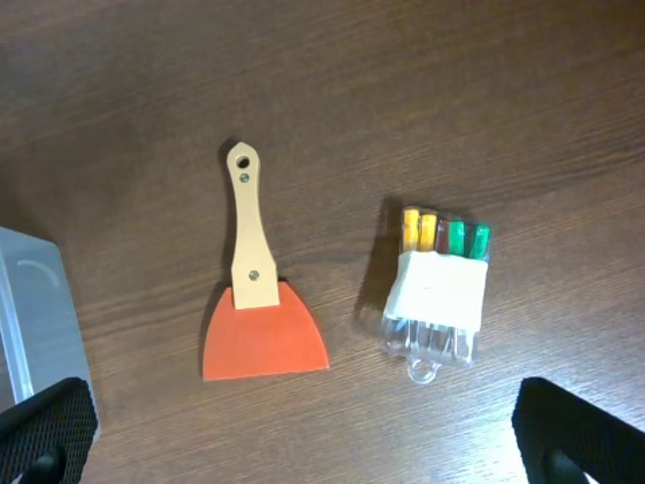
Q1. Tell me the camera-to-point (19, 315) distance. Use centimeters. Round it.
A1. 25

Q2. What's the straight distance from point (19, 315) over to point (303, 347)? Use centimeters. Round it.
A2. 19

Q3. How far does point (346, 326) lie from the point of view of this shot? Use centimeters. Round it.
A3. 35

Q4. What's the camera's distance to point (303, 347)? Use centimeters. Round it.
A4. 34

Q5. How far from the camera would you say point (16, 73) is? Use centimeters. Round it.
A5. 36

